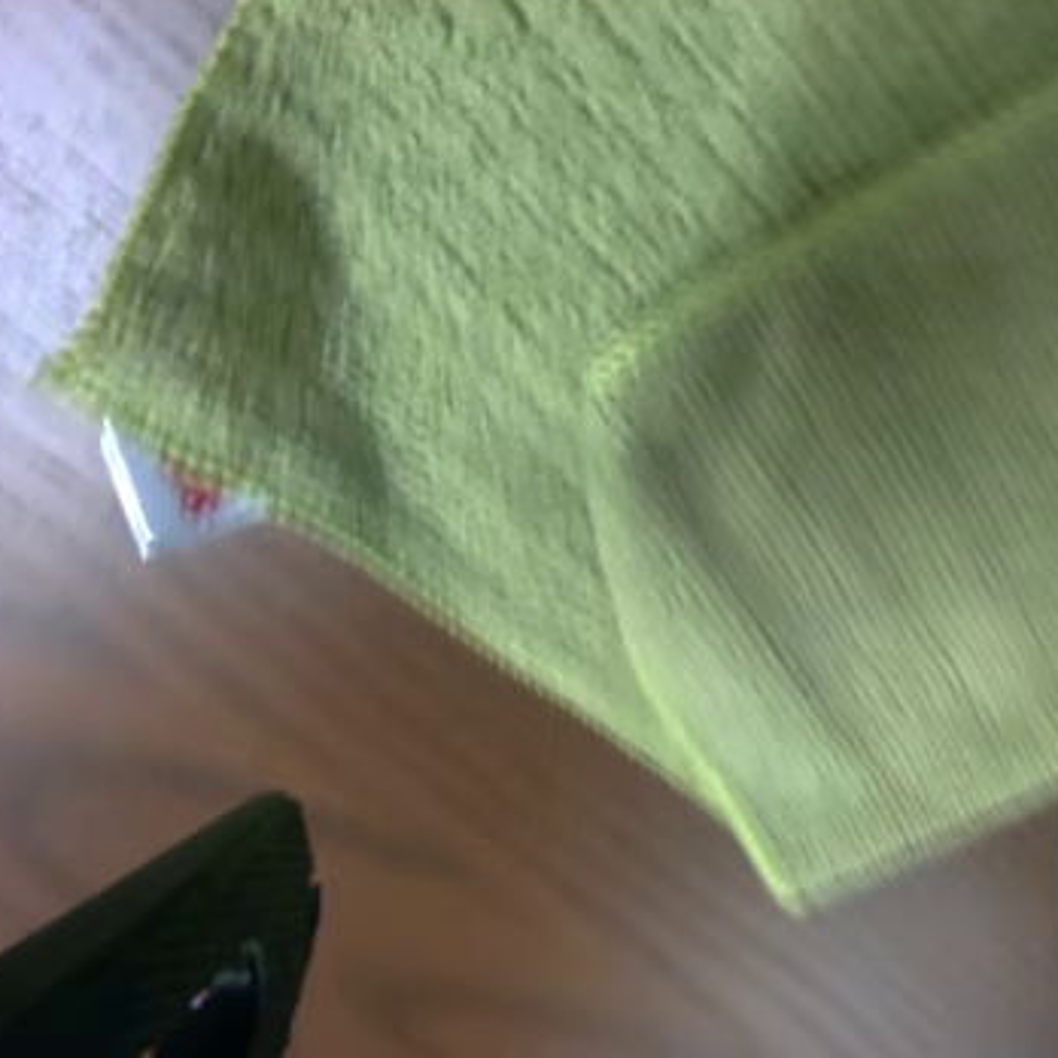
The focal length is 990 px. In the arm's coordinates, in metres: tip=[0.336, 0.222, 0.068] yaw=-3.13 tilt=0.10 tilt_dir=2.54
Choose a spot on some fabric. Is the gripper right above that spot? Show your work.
Fabric: pixel (943, 357)
Where the gripper would land: (638, 510)
Gap right in the image ≈ 0.047 m
Gap up in the image ≈ 0.025 m
Image right, in the arm's axes = (cos(yaw), sin(yaw)) = (cos(-3.13), sin(-3.13)) = (-1.000, -0.012)
Image up, in the arm's axes = (-sin(yaw), cos(yaw)) = (0.012, -1.000)
Move = gap right × image right + gap up × image up = 0.047 × (-1.000, -0.012) + 0.025 × (0.012, -1.000) = (-0.047, -0.026) m
New position = tip + move = (0.336, 0.222) + (-0.047, -0.026) = (0.289, 0.196) m
Length of the move = √((-0.047)² + (-0.026)²) = 0.054 m
Lined up (within 0.02 m)? 0.054 ≥ 0.02, so no
